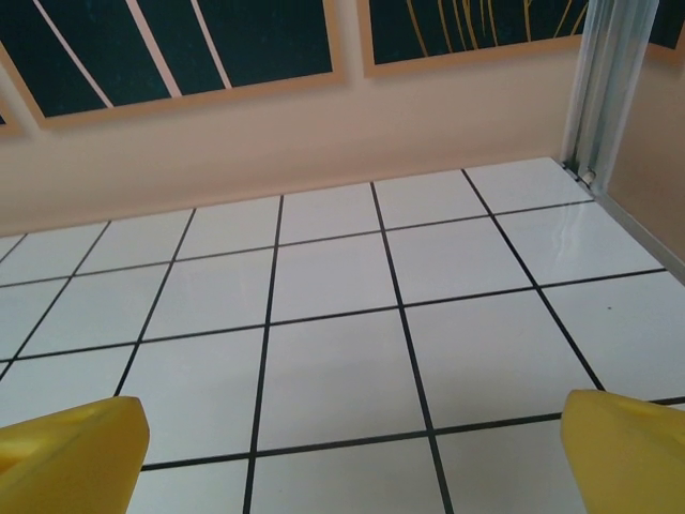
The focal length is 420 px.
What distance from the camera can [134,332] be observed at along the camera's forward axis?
1.077 ft

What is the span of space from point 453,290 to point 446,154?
0.719 feet

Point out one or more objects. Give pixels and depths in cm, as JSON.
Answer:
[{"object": "metal post", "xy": [605, 96], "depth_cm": 41.8}]

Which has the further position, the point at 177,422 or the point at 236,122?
the point at 236,122

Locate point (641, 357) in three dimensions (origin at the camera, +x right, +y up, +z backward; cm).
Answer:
(17.9, -5.7, -25.0)

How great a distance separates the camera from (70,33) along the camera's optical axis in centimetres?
39.8

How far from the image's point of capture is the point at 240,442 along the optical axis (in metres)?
0.242

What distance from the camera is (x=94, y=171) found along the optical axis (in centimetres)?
47.7

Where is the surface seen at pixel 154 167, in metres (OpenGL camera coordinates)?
(-0.213, 0.106, -0.477)

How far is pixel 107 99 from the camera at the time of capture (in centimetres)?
43.4

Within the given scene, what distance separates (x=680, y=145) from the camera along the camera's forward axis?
0.346m

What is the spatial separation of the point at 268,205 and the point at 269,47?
0.156 metres

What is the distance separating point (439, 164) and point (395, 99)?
9.1 centimetres

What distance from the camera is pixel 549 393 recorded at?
0.240 meters

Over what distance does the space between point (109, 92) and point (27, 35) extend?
79mm

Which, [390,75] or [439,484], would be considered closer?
[439,484]

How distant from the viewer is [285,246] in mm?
391
